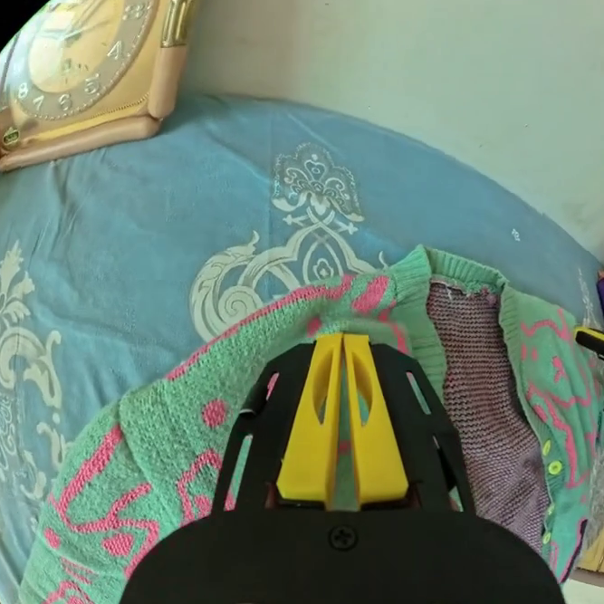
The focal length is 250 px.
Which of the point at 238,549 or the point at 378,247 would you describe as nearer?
the point at 238,549

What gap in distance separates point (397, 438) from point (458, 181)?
0.529 meters

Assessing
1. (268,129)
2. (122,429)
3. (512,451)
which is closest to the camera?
(122,429)

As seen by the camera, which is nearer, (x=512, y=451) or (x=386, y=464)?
(x=386, y=464)

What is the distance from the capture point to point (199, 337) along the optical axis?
228 millimetres

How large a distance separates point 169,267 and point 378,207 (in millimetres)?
267

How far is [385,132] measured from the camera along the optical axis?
1.352 feet

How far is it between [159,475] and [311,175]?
14.33 inches

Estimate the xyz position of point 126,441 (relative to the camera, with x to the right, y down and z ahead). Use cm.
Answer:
(-14.6, 10.1, 15.8)

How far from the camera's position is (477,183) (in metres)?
0.438

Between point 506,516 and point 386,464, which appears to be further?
point 506,516

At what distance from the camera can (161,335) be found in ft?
0.726

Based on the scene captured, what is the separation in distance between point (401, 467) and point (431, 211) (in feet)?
1.295

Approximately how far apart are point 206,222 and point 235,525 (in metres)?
0.280

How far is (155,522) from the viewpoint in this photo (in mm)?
138

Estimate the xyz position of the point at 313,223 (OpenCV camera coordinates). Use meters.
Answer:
(0.012, -0.093, 0.296)

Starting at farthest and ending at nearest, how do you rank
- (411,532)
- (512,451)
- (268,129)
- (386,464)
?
(268,129) → (512,451) → (386,464) → (411,532)

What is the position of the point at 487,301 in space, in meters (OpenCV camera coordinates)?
(0.258, -0.011, 0.297)

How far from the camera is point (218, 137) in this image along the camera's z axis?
31.9 cm

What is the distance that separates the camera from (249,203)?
11.35 inches

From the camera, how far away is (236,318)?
0.240 m

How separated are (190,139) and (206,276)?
22.4cm

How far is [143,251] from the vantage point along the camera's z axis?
246mm
